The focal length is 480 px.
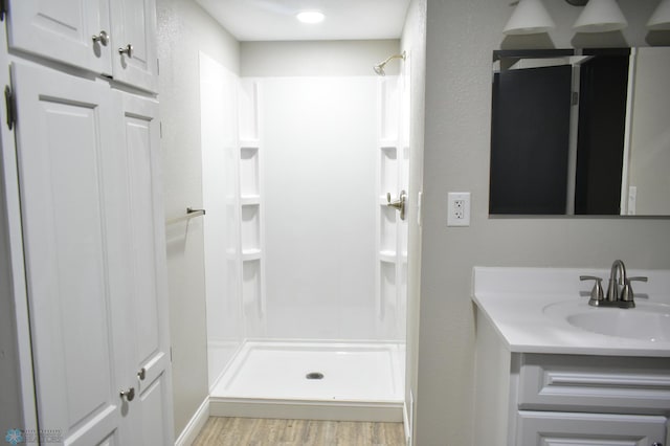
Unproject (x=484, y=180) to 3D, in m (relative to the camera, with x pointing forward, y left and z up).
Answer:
(1.77, -0.55, 0.16)

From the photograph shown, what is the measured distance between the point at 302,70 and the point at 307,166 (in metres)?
0.67

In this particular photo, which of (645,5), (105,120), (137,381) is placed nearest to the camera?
(105,120)

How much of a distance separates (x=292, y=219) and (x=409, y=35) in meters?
1.54

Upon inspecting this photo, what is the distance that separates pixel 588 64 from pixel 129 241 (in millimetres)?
1629

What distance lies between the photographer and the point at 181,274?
2.27 meters

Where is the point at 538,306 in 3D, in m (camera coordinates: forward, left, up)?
(1.65, -0.70, -0.29)

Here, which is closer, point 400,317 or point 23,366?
point 23,366

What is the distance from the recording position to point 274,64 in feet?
10.9

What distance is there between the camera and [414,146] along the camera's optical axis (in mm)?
2154

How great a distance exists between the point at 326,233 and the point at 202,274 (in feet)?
3.72

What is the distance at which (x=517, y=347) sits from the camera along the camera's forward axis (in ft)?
4.29

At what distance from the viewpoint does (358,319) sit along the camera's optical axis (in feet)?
11.7

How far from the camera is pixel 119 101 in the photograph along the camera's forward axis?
1.24 meters

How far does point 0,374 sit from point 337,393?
214cm

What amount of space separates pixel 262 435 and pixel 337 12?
232cm

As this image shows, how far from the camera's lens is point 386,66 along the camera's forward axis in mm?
3258

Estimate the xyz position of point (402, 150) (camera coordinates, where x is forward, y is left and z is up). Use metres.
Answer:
(3.13, -0.44, 0.48)

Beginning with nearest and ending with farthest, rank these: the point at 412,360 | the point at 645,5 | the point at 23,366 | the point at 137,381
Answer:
the point at 23,366 < the point at 137,381 < the point at 645,5 < the point at 412,360

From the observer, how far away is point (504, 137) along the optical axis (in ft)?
5.72

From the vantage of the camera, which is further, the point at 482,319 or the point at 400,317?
the point at 400,317

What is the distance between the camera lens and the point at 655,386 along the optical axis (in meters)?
1.33

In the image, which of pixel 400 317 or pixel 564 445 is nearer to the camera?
pixel 564 445
